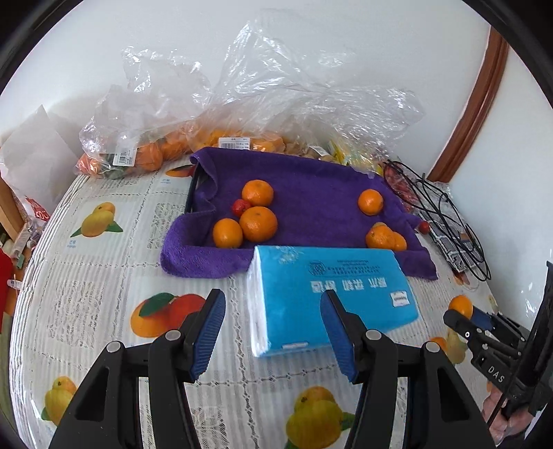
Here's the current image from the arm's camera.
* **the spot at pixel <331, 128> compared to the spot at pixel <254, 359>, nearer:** the spot at pixel <254, 359>
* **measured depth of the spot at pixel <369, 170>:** 31.7 centimetres
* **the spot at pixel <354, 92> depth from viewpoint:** 24.2 centimetres
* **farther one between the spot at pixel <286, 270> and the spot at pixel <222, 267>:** the spot at pixel <222, 267>
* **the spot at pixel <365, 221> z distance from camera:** 32.1 centimetres
